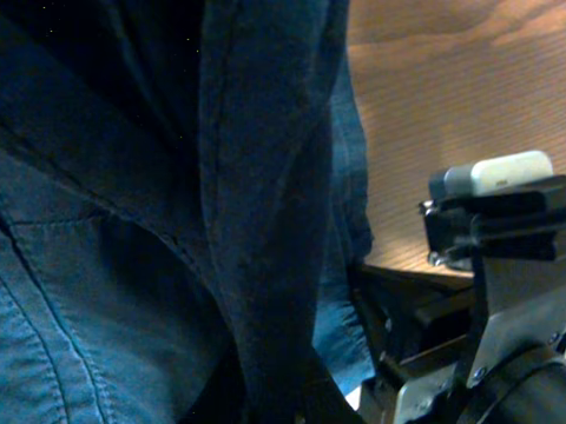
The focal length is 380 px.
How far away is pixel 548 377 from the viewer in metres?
0.14

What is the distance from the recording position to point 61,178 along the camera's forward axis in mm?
154

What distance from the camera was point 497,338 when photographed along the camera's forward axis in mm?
137

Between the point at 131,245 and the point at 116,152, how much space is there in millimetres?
44

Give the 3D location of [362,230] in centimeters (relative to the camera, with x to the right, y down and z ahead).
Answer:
(4.7, 1.1, 23.2)

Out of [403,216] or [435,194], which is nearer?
[435,194]

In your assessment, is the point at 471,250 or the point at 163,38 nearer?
the point at 471,250

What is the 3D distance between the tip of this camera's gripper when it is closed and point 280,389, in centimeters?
2.4

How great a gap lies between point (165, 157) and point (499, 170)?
0.13 meters

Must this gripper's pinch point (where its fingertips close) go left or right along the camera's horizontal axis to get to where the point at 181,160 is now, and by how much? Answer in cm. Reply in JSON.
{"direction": "left", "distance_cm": 4.3}

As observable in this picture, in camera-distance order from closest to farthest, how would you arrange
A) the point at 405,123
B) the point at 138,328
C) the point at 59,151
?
the point at 59,151 → the point at 138,328 → the point at 405,123

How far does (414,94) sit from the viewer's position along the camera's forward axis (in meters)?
0.24

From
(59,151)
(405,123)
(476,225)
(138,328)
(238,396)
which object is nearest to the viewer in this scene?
(238,396)

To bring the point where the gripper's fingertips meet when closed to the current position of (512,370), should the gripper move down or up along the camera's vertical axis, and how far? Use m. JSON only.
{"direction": "down", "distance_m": 0.024}

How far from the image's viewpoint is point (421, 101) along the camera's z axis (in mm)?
241

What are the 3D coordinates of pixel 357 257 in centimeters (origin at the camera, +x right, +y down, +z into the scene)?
(4.5, 2.7, 23.1)

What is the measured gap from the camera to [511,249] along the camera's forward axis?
12.4 centimetres

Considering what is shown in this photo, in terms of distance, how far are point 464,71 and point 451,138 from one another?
0.139 ft

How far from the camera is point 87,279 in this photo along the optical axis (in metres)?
0.17

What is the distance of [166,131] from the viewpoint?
172mm

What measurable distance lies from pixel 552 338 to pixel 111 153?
199 millimetres

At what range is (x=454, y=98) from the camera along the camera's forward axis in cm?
24.9

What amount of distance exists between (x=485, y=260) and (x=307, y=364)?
84 mm

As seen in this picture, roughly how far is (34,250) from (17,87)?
2.64 inches

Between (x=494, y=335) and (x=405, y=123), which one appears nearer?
(x=494, y=335)

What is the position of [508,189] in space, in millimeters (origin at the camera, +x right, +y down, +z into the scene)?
(74, -8, 127)

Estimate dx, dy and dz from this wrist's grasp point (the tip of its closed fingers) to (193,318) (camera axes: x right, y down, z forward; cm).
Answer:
(-4.1, 2.0, 9.7)
